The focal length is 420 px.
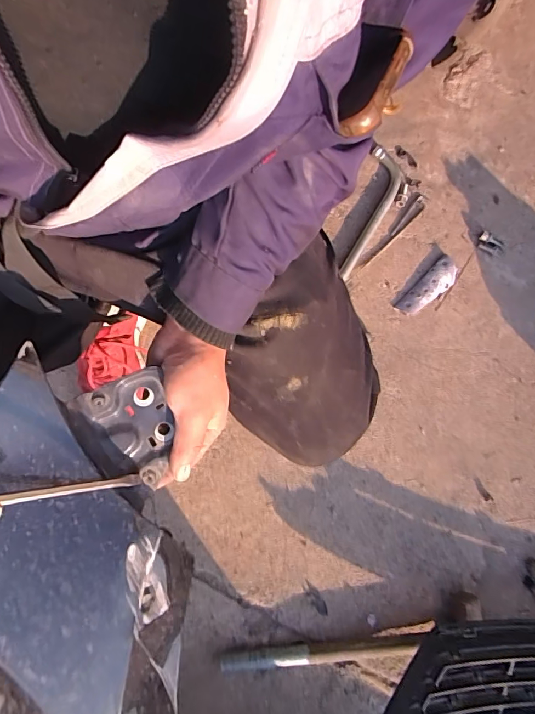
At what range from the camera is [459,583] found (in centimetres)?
67.0

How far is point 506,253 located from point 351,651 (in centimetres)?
73.4

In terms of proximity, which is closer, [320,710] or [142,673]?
[142,673]

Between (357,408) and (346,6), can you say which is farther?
(357,408)

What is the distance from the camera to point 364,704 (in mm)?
659

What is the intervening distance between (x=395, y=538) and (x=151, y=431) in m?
0.486

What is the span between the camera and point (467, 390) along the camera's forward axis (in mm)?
724

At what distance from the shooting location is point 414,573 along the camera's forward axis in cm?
67.6

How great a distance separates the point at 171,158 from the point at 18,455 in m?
0.251

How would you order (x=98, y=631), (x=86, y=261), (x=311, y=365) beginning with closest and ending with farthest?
(x=98, y=631)
(x=86, y=261)
(x=311, y=365)

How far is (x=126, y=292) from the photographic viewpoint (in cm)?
41.0

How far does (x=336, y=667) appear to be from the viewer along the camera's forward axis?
665mm

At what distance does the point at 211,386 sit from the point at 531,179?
842mm

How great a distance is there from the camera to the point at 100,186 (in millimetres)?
232

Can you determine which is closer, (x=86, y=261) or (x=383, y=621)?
(x=86, y=261)

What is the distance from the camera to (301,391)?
439 mm

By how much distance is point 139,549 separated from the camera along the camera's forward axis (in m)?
0.366

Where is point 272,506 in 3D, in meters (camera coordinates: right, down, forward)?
(0.012, 0.243, 0.709)

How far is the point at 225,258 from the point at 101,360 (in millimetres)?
383

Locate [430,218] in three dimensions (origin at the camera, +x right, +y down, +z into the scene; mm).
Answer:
(326, -278, 792)

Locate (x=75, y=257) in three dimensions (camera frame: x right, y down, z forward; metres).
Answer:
(-0.171, -0.091, 0.381)

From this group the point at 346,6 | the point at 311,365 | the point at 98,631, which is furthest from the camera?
the point at 311,365

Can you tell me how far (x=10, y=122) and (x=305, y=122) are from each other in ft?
0.430
